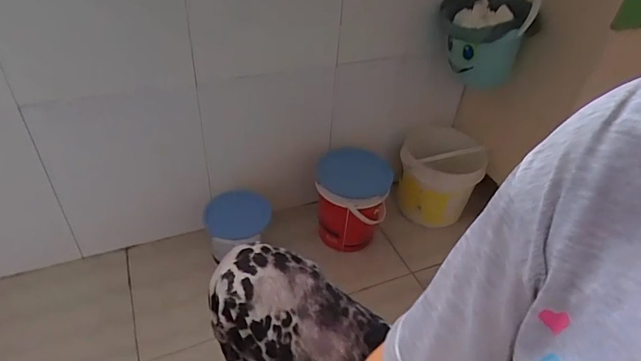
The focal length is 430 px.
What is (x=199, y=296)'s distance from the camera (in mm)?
902

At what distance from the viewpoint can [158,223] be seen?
47.43 inches

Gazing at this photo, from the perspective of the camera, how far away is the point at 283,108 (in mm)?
991

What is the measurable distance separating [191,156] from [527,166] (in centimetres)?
87.0

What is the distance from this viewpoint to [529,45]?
843 millimetres

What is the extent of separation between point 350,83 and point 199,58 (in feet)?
1.093

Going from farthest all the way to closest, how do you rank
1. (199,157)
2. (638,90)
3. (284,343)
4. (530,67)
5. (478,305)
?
(199,157) → (530,67) → (284,343) → (478,305) → (638,90)

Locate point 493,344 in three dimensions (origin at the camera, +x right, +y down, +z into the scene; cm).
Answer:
(10.2, 9.7, 25.8)

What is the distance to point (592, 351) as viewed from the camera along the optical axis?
201mm

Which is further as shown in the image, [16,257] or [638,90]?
[16,257]

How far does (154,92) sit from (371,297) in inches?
24.13

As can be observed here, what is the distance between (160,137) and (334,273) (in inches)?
19.62

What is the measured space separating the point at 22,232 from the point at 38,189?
0.116m

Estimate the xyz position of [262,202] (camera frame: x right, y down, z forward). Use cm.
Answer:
(-13.2, 5.1, 98.8)

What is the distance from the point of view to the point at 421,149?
119.3cm

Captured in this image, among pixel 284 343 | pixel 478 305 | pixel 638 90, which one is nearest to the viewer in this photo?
pixel 638 90

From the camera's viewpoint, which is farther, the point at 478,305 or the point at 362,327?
the point at 362,327

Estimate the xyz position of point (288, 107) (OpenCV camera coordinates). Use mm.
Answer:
(-76, -171, 1019)

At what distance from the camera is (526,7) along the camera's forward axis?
32.28 inches

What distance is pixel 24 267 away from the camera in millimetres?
954

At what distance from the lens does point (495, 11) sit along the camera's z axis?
887mm

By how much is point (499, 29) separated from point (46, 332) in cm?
109.0

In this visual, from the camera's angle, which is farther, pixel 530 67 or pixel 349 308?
pixel 530 67
